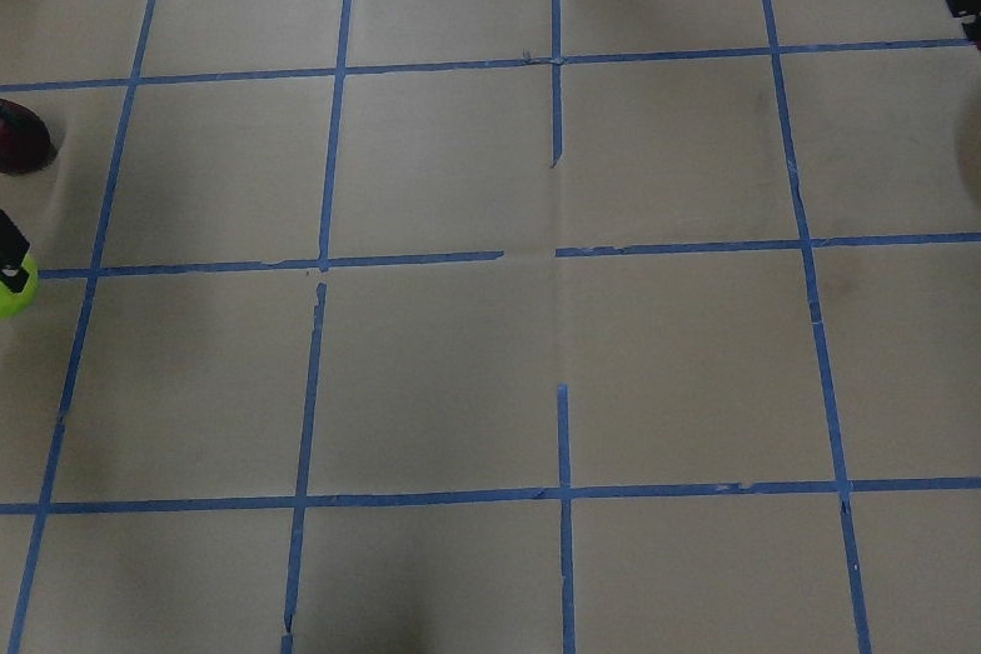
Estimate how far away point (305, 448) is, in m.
0.816
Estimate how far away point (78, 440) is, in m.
0.833
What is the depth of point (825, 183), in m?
0.901
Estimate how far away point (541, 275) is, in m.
0.873
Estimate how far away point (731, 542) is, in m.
0.764
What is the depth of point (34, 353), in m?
0.871
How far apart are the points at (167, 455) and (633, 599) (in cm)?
44.9
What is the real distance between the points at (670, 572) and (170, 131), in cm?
70.7
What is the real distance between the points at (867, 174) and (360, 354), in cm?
54.6
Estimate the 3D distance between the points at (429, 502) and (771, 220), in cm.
43.3
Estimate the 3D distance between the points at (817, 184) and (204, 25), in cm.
72.5
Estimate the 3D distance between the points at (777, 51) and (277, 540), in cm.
72.1
